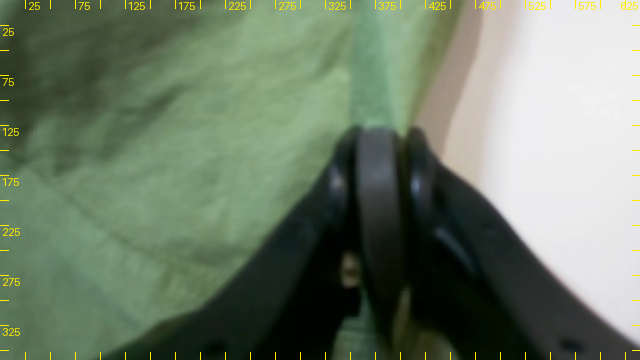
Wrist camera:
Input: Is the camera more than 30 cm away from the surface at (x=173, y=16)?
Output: No
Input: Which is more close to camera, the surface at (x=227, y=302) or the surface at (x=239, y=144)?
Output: The surface at (x=227, y=302), I think.
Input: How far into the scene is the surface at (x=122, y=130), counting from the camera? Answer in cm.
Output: 13.3 cm from the camera.
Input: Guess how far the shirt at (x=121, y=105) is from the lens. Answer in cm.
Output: Close to 13.3 cm.
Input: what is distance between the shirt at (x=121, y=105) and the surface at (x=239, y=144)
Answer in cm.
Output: The distance is about 3.6 cm.
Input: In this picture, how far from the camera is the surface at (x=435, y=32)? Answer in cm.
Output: Approximately 10.6 cm.
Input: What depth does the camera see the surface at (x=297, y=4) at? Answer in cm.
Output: Approximately 12.3 cm.
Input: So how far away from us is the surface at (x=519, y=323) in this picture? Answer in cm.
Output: About 5.6 cm.
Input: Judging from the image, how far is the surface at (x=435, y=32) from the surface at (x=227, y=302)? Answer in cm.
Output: About 7.8 cm.
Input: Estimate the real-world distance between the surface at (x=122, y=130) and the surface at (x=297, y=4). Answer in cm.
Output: That's roughly 5.9 cm.
